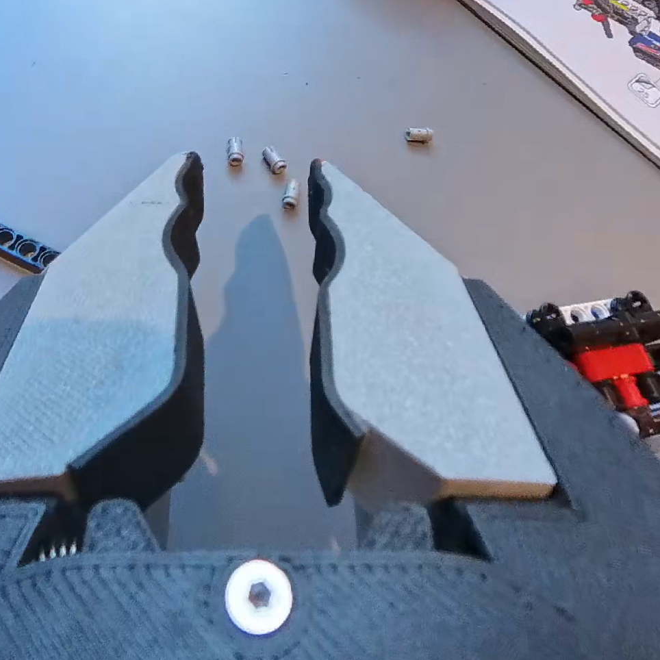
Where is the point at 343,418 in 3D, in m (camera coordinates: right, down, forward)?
(0.001, 0.010, 0.075)

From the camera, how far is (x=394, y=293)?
0.309 feet

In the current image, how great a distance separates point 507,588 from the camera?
5.9cm

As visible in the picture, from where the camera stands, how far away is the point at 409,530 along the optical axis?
0.215 ft

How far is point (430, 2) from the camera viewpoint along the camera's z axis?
250 millimetres

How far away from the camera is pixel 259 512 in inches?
6.34

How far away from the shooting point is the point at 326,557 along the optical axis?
0.059m

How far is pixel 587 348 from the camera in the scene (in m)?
0.172

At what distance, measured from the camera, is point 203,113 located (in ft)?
0.637

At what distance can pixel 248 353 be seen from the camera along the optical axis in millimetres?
173
